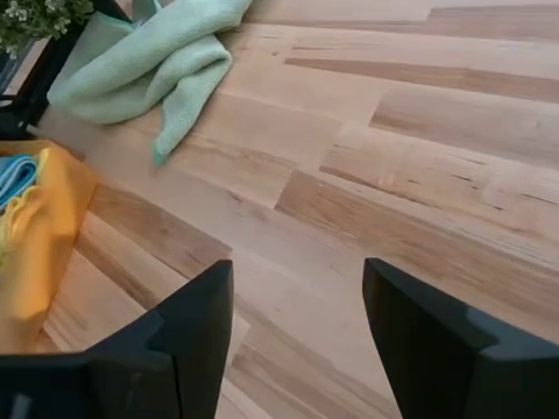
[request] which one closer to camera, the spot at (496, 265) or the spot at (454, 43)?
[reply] spot at (496, 265)
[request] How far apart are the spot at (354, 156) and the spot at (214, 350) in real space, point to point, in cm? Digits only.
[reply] 24.6
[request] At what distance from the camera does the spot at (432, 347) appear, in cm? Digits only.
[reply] 7.1
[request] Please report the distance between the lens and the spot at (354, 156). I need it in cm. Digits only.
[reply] 30.4
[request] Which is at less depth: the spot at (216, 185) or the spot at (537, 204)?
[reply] spot at (537, 204)
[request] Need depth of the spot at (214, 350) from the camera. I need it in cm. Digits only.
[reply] 8.1
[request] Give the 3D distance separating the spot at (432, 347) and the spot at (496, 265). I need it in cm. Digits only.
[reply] 19.3
